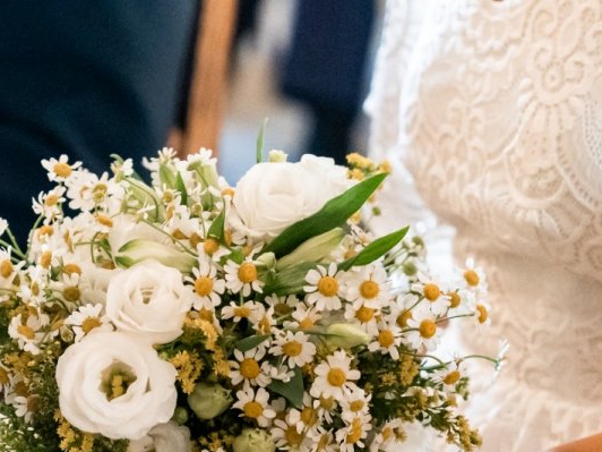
Range to the flower bud located at (x=154, y=254)? Give it in inches. Roughly is fine. Answer: 35
Is distance camera to the white rose located at (x=114, y=385) smaller than 20 inches? Answer yes or no. Answer: no
Is point (x=564, y=232) farther from the camera than the green leaf located at (x=326, y=216)? Answer yes or no. Answer: yes
From this vantage point, how far off is point (x=117, y=384)? Give it in inches. Roughly is fine. Answer: 34
Give the depth of point (x=256, y=373) relative to the camera. Give it in inches. Roughly is fine. Answer: 34
